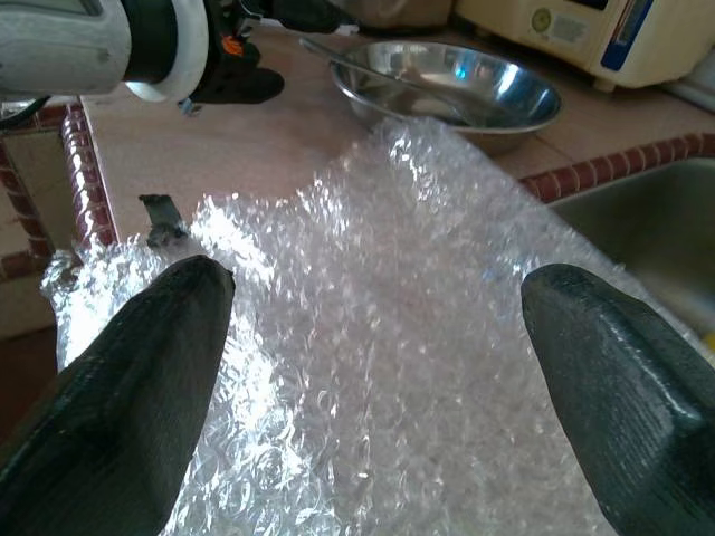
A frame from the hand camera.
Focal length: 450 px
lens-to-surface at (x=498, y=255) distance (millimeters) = 170
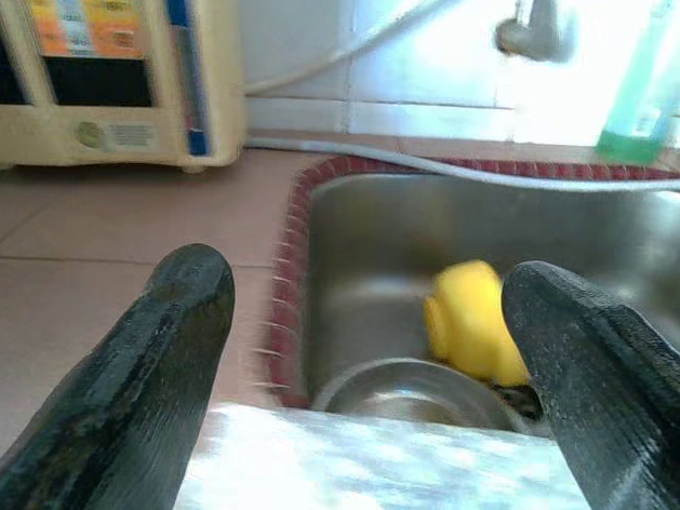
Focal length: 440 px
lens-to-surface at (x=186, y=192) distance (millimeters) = 349
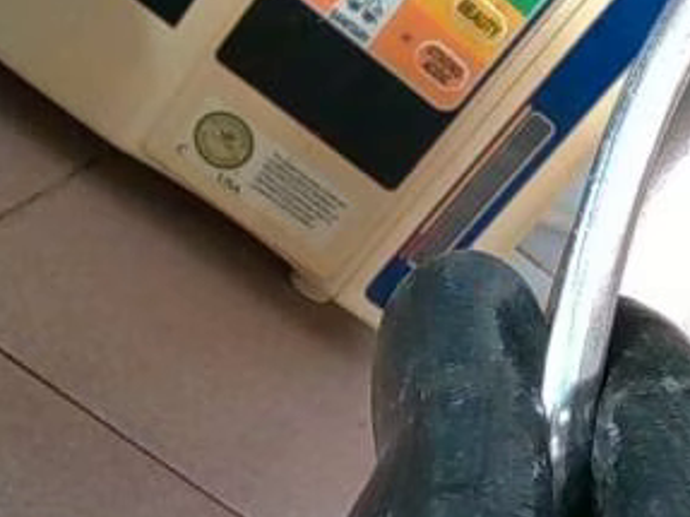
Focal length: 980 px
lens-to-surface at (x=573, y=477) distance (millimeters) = 70
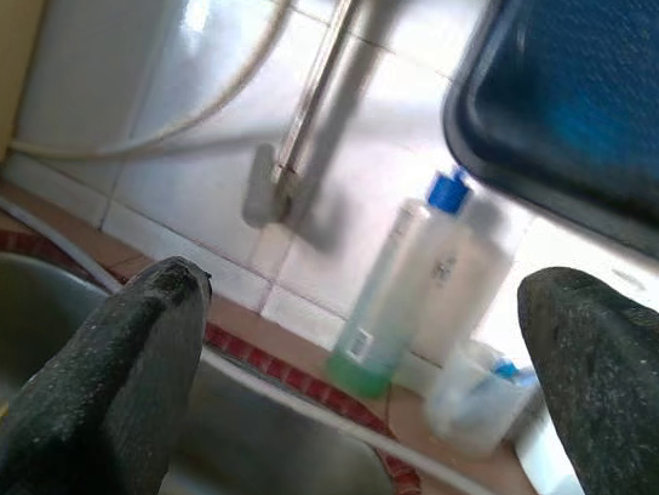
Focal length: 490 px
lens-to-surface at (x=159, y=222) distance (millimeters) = 499
